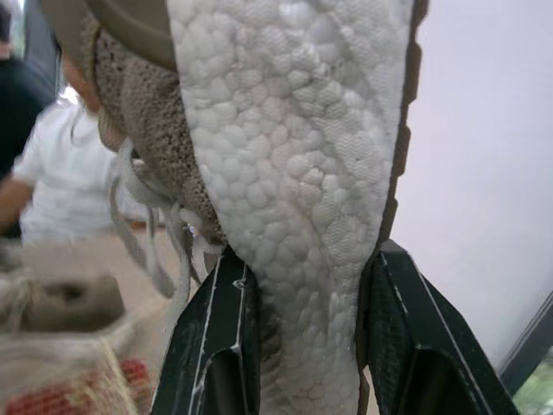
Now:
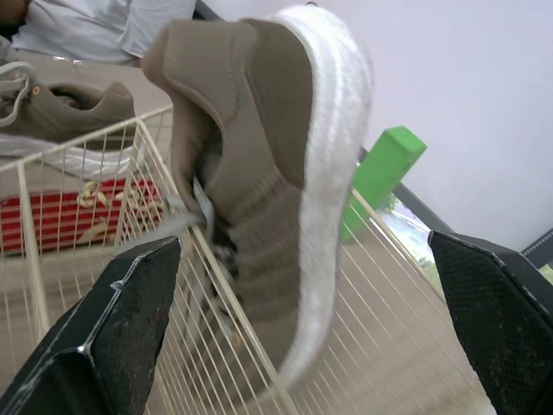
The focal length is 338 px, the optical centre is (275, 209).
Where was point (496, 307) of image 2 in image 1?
on the gripper
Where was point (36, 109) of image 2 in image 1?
[38, 312]
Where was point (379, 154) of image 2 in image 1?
hidden
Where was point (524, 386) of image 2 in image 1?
on the gripper
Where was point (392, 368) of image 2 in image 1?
out of view
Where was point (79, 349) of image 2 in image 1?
on the gripper
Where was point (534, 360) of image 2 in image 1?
on the gripper
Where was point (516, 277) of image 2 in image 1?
on the gripper
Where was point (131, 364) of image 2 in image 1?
on the gripper
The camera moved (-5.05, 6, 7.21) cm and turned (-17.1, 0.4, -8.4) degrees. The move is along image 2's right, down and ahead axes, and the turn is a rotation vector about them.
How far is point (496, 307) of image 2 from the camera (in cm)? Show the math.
Match in image 1: it moves with the camera, so can't triangulate
Depth by eye ≈ 7.0 cm
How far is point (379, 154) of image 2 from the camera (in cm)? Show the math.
Match in image 1: hidden, so can't triangulate
Depth by eye ≈ 41.7 cm
